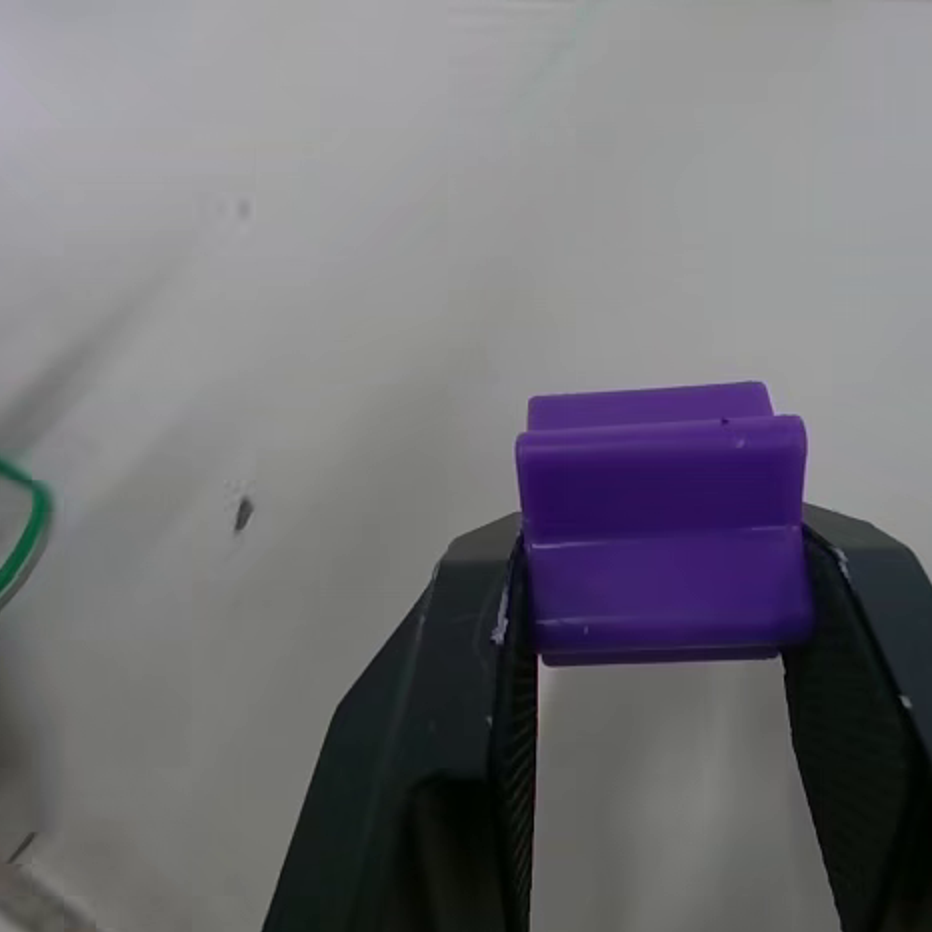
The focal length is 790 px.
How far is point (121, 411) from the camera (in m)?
0.185
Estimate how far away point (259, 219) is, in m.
0.220
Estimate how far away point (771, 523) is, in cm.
8.3
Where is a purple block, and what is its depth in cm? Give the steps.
Location: (663, 495)
Opposite edges: (525, 530), (801, 518)
Apparent size = sqrt((801 - 525)^2 + (530 - 518)^2) = 276 px
Real size: about 2.9 cm
Distance from the camera = focal length * real size / apparent size = 790 * 2.9 / 276 = 8.3 cm
